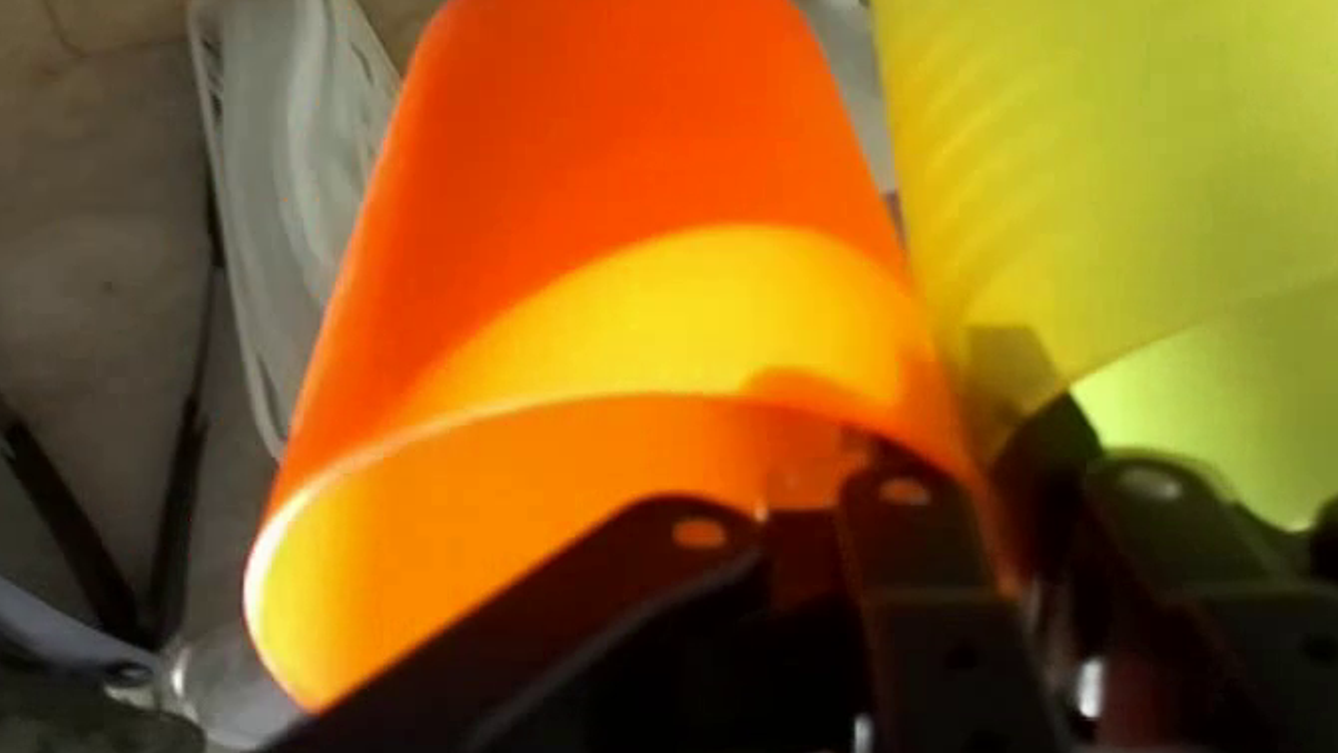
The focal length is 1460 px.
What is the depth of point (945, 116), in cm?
17.5
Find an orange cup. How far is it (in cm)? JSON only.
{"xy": [622, 316], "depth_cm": 14.1}
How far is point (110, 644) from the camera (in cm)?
53.6
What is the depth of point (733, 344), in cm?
14.0
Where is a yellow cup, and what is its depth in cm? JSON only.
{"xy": [1271, 236], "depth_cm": 14.0}
